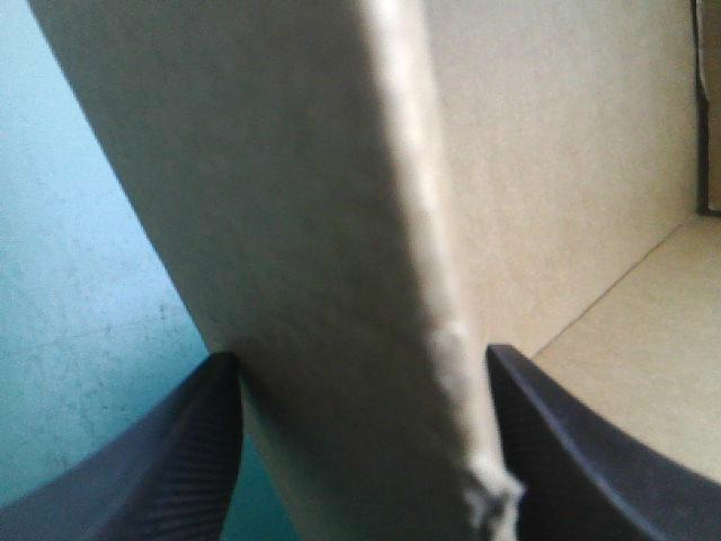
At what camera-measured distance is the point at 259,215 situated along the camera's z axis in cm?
8.4

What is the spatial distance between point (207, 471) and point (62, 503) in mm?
31

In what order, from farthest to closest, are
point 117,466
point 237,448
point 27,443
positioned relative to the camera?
1. point 27,443
2. point 237,448
3. point 117,466

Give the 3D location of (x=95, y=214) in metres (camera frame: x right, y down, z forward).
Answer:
(-0.157, -0.017, 0.338)

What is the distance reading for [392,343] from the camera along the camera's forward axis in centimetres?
7.5

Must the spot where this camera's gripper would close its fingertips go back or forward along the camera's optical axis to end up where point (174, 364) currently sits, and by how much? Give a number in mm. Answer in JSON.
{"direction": "forward", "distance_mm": 207}

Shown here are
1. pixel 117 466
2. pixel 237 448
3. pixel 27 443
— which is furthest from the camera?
pixel 27 443

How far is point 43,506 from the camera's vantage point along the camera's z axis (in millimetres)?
66

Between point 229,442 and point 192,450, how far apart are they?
0.067 ft

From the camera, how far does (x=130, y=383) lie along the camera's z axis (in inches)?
12.31

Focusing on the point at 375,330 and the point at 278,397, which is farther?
the point at 278,397

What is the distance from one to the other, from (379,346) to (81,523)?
4.0cm

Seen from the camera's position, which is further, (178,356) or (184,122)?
(178,356)

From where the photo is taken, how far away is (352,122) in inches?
2.42

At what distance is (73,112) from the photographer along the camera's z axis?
35.8 cm

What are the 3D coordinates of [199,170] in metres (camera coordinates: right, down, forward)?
(-0.026, -0.012, 0.091)

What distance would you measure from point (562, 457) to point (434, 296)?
32mm

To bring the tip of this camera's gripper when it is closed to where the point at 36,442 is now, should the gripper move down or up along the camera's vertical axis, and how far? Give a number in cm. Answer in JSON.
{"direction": "down", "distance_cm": 7.0}

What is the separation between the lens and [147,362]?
12.60 inches

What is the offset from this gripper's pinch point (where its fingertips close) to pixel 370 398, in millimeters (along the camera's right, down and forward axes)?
(1, -7, -33)

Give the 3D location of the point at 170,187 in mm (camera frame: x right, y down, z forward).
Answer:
(-34, -10, 103)

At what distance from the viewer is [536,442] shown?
8.8 centimetres

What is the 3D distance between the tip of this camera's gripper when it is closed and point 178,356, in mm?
237

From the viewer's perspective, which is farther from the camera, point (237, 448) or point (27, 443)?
point (27, 443)

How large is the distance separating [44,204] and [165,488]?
0.30 m

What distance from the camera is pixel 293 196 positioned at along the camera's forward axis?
7.6 centimetres
